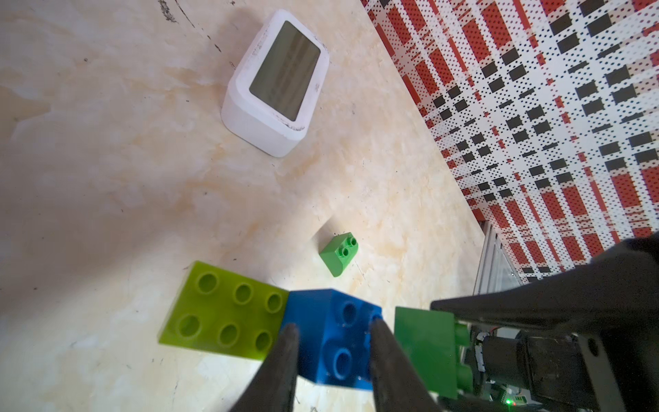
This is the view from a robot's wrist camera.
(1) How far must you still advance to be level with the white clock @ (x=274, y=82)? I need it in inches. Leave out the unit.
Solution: 7.0
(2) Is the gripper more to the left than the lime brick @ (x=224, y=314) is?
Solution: no
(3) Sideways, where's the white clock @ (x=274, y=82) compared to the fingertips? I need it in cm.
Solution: left 5.4
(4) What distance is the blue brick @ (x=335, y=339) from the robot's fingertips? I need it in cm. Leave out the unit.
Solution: 0.6
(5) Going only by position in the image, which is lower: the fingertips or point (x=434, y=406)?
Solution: point (x=434, y=406)
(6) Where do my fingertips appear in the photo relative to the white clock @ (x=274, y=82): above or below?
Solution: below
